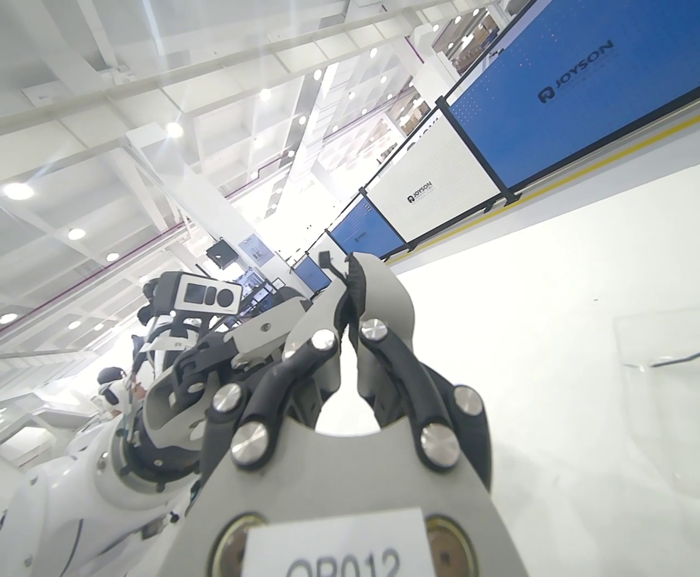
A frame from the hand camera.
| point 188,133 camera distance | 5.16 m |
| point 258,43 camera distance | 5.37 m |
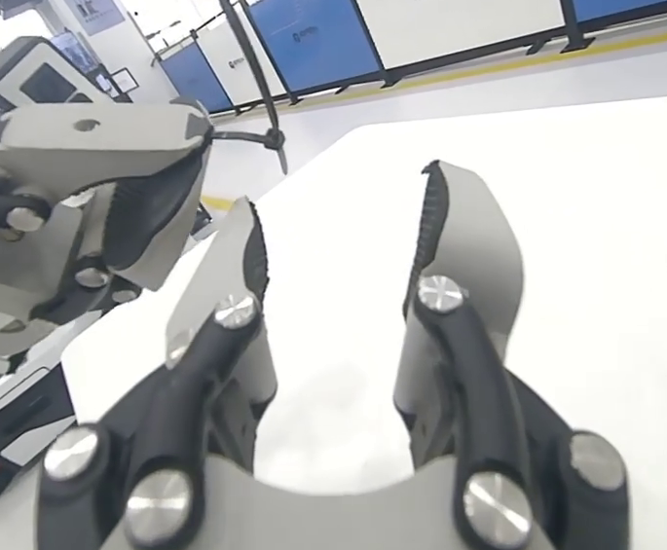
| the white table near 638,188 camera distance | 0.33 m |
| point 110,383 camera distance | 0.48 m |
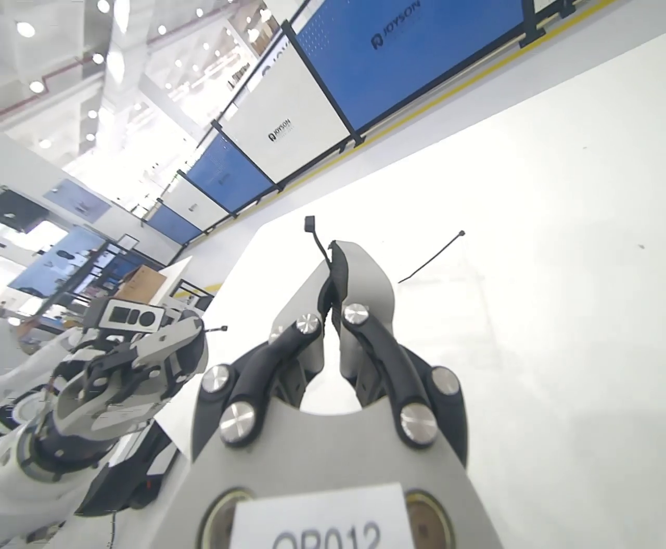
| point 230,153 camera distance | 2.79 m |
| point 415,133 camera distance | 1.73 m |
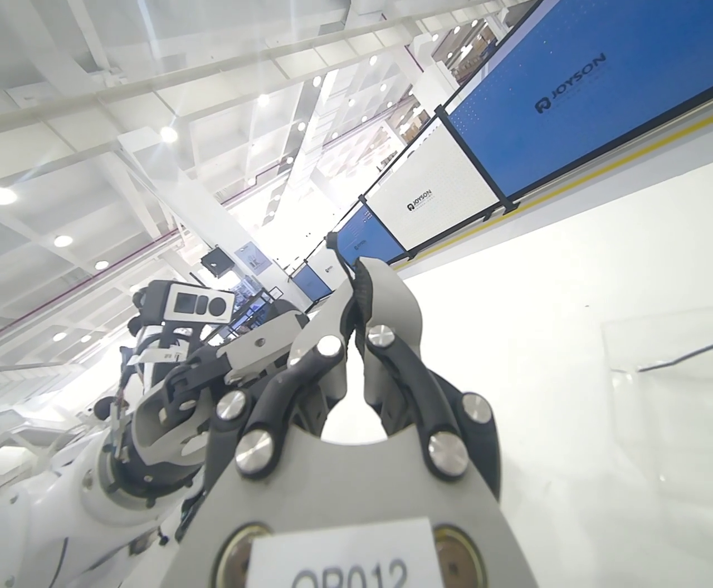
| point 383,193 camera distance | 2.86 m |
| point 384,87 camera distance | 7.33 m |
